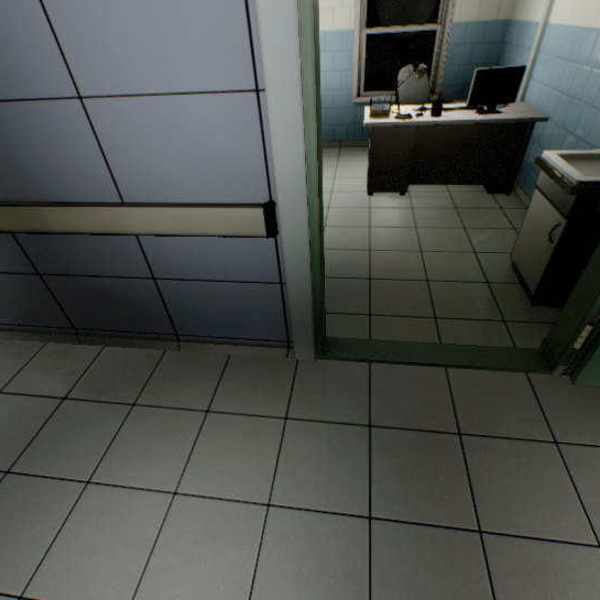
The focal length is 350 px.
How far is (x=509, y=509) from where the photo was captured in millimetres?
1632

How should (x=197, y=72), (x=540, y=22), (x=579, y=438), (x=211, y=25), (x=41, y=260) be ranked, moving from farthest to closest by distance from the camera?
(x=540, y=22)
(x=41, y=260)
(x=579, y=438)
(x=197, y=72)
(x=211, y=25)

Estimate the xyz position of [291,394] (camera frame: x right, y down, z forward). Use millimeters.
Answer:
(-57, 614, 2240)

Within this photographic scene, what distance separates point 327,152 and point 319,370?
4845 millimetres

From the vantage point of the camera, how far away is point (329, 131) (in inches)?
245

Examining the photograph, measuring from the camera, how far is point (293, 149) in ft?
5.25

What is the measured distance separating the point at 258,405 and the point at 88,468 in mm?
991

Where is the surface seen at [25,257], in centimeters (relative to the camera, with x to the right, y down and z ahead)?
(-175, -27, 228)

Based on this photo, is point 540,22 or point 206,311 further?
point 540,22

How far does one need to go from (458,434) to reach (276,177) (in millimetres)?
1693

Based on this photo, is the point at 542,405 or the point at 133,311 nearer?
the point at 542,405

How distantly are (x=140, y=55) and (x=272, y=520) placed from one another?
2.14 meters

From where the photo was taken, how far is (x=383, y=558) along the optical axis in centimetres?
151

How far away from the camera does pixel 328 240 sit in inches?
149

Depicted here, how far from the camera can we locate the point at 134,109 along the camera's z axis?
5.35 ft

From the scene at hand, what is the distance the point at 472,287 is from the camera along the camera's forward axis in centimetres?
299

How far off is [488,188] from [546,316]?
238 centimetres

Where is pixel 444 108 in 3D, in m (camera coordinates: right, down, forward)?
(1.69, -2.23, 4.23)

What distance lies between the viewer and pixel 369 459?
1869 mm

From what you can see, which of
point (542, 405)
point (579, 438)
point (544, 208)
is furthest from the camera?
point (544, 208)

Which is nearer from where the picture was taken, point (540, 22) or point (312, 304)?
point (312, 304)

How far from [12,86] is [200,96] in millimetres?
877

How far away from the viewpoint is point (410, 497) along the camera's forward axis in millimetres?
1705
